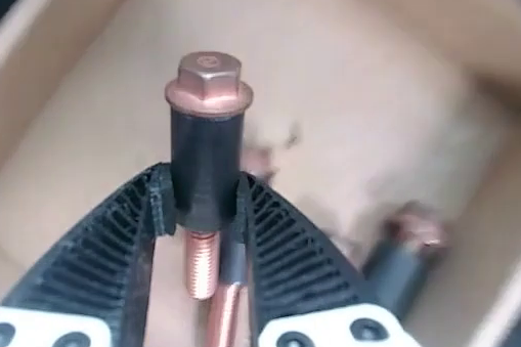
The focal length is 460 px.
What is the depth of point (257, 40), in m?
0.166
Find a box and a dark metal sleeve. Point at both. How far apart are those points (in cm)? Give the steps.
Box: pixel (386, 45), depth ≈ 16.5 cm
Dark metal sleeve: pixel (207, 144), depth ≈ 11.5 cm
Offset in the image plane ≈ 7.1 cm
Depth offset = 16.5 − 11.5 = 5.0 cm
Total distance = √(offset in the image plane² + depth offset²) = √(7.1² + 5.0²) = 8.7 cm
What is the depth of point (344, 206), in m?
0.161
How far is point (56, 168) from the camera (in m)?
0.162
